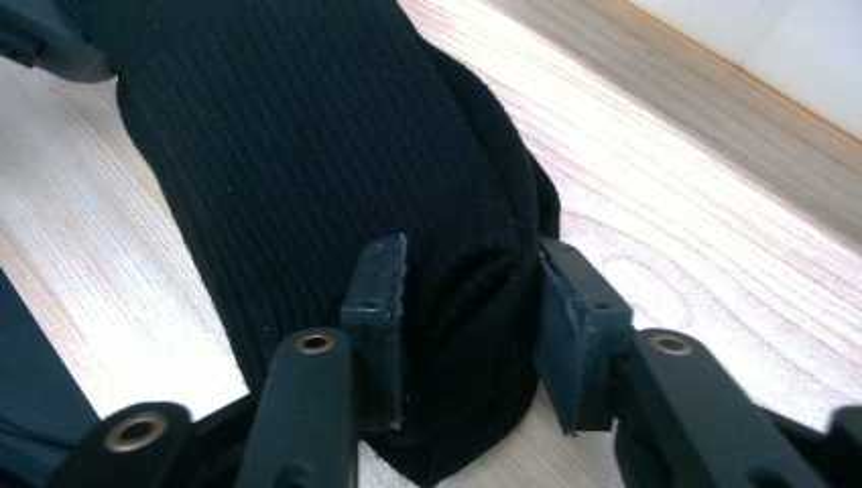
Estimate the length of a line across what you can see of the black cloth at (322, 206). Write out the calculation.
Real span ≈ 7.9 cm
Endpoints: (198, 266), (506, 118)
Span in pixels = √((506 - 198)² + (266 - 118)²) = 342 px
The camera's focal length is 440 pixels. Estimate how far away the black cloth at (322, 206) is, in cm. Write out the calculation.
Depth = focal length · real span / span in pixels = 440 · 7.9 / 342 = 10.2 cm
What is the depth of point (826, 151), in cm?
11.4
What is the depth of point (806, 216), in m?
0.111
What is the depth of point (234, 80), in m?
0.101
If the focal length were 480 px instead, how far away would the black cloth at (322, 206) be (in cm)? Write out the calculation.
Depth = focal length · real span / span in pixels = 480 · 7.9 / 342 = 11.1 cm
